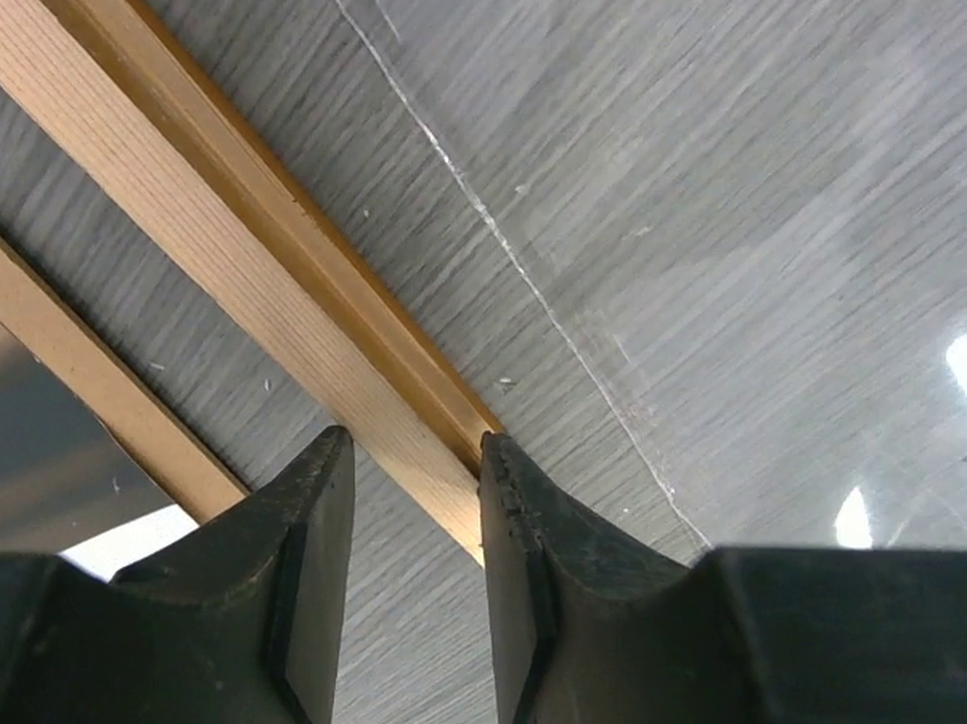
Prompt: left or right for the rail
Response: left

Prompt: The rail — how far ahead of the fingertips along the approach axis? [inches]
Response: roughly 0.4 inches

